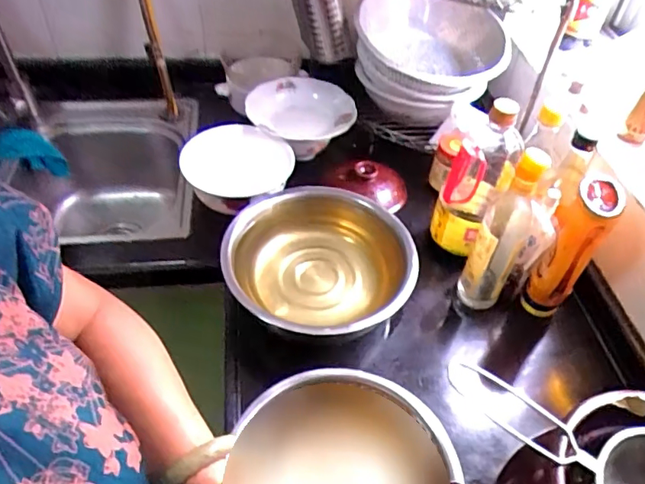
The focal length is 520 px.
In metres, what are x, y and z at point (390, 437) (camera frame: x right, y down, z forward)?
(0.075, 0.215, 0.576)

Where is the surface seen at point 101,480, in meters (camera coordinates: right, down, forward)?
(-0.098, 0.106, 0.232)

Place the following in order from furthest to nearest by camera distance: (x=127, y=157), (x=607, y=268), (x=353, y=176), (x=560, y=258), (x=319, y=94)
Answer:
(x=127, y=157), (x=319, y=94), (x=353, y=176), (x=607, y=268), (x=560, y=258)

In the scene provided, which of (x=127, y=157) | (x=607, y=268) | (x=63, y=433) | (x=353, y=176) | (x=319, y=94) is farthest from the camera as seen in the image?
(x=127, y=157)

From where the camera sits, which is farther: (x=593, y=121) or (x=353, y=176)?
(x=353, y=176)

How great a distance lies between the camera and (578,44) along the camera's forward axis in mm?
890

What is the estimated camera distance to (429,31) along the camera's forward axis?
3.409 ft

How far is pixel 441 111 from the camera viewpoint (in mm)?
958

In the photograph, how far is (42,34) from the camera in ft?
3.948

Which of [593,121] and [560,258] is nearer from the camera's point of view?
[560,258]

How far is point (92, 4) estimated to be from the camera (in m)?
1.137

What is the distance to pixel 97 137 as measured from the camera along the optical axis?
1.161 m

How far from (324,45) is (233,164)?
12.81 inches

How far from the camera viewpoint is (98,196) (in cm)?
121.1

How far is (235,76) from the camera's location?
1.083 meters

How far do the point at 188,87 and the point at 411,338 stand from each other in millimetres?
813

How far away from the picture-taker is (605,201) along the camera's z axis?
0.629 m

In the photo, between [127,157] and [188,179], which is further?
[127,157]

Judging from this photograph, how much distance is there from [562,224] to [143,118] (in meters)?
0.887

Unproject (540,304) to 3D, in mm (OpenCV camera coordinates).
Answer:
(313, 89, 750)

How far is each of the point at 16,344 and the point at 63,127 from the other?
107.6cm

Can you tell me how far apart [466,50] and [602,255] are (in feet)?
1.619

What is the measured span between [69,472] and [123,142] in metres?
1.041
